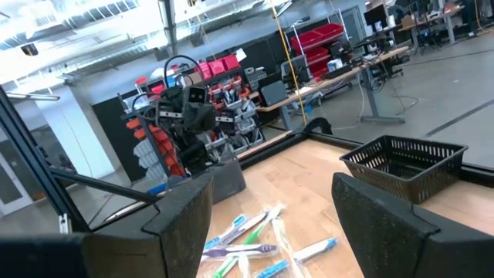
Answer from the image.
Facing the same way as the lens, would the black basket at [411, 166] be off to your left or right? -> right
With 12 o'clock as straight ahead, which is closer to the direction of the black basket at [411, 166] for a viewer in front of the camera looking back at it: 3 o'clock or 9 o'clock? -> 9 o'clock
